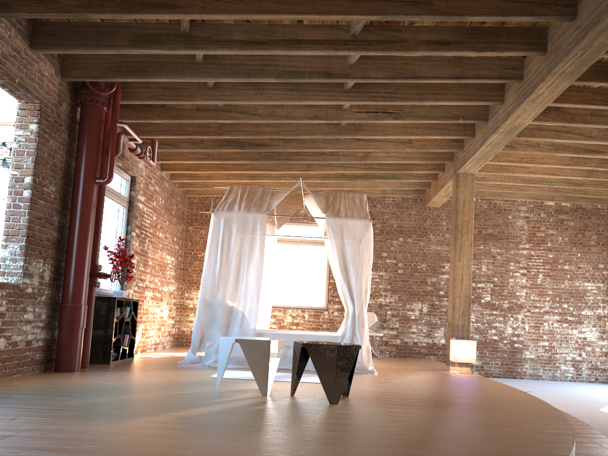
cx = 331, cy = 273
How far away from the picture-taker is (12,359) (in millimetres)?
4931

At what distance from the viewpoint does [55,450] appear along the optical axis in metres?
2.50

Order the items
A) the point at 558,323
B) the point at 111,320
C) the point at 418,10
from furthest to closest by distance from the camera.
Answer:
1. the point at 558,323
2. the point at 111,320
3. the point at 418,10

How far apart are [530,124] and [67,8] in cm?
589

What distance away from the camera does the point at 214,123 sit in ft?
24.0

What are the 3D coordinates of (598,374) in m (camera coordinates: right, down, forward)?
(5.48, 2.08, 10.69)

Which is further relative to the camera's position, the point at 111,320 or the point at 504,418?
the point at 111,320

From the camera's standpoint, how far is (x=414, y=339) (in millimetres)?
10677

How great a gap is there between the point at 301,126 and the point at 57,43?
324 cm

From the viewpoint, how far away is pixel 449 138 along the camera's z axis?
7983mm

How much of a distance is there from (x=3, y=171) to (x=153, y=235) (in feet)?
33.0

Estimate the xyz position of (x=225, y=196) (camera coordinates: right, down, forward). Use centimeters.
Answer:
(-156, -114, 779)

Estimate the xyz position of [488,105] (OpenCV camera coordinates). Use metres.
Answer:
(2.06, -2.18, 6.82)

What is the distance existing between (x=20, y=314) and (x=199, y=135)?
3450 mm

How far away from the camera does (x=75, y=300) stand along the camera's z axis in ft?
18.4

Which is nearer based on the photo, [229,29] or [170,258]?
[229,29]

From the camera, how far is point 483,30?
506 cm

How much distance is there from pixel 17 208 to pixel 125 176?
2677 millimetres

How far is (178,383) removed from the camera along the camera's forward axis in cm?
508

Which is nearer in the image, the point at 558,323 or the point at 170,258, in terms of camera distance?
the point at 170,258

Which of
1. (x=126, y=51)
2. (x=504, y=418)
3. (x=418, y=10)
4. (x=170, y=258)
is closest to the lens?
(x=504, y=418)

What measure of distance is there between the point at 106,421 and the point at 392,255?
26.8ft

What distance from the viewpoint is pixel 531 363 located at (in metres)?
10.7
